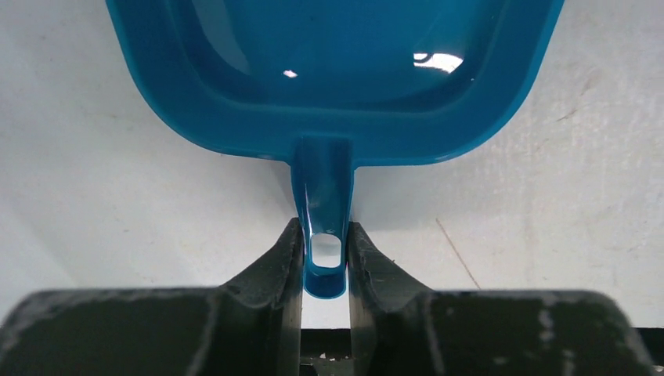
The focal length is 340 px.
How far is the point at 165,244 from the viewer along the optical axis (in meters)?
0.184

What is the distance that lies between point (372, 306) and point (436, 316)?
29mm

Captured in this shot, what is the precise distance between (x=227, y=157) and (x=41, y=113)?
8.9 centimetres

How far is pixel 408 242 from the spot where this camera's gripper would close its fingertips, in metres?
0.036

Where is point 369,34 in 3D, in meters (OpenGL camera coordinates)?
(0.012, 0.050, -0.108)

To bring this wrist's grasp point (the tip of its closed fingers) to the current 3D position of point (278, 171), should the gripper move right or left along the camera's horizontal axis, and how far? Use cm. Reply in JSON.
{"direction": "left", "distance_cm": 2.2}

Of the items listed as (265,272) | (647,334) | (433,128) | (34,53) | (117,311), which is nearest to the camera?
(117,311)

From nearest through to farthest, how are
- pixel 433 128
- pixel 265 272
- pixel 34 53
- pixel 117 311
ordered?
pixel 117 311
pixel 265 272
pixel 433 128
pixel 34 53

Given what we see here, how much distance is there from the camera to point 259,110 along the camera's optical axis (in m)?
0.121

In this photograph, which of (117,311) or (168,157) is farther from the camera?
(168,157)

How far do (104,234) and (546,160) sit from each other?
0.222 m

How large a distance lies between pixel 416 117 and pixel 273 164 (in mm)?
63

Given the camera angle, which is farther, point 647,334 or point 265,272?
point 647,334

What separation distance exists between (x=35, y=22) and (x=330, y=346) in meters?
0.214

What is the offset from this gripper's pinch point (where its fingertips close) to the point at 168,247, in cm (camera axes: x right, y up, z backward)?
(-9.0, -1.5, -3.6)

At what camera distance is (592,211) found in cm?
12.9

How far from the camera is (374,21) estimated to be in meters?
0.106

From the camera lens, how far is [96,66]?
0.134 meters

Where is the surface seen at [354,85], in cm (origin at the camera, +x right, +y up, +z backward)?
(0.7, 3.6, -11.7)

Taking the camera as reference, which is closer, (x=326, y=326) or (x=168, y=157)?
(x=168, y=157)

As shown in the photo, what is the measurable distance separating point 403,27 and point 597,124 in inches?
2.89

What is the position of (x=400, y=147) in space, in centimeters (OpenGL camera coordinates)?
(2.1, 1.3, -10.8)

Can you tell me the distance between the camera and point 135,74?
0.317 feet

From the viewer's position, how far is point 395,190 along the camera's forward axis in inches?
5.52

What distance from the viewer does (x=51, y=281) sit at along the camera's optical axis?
22.7 centimetres

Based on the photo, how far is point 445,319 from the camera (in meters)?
0.032

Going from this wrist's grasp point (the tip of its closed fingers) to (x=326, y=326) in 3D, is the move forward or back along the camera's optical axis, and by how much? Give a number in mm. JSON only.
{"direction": "forward", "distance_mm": 49}
